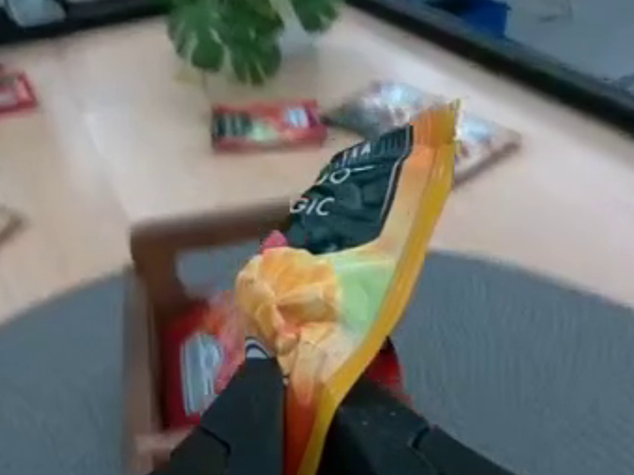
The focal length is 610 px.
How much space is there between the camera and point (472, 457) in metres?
0.069

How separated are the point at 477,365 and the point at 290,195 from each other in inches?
5.95

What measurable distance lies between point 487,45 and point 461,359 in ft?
1.068

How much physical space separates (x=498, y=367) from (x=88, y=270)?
0.193 meters

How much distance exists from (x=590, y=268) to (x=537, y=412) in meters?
0.099

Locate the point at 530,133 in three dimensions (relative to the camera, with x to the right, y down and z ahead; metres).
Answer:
(0.133, -0.065, 0.410)

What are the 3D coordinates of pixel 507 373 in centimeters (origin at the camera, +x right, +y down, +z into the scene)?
(7.1, 5.2, 23.9)

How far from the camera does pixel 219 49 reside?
446mm

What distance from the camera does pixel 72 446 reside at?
0.674 ft

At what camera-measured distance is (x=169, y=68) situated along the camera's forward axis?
1.707 feet

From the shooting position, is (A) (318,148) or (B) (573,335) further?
(A) (318,148)

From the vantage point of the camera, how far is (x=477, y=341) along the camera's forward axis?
0.832 feet

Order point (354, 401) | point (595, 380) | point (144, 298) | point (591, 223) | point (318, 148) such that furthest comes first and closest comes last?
point (318, 148) → point (591, 223) → point (595, 380) → point (144, 298) → point (354, 401)

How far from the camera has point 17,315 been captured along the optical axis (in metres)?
0.261

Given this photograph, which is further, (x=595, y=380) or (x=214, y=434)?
(x=595, y=380)

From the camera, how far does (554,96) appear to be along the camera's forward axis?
44.5 centimetres

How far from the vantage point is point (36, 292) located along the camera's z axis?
10.87 inches

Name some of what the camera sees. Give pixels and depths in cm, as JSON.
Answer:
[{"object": "sachet", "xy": [352, 257], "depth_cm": 10.3}]
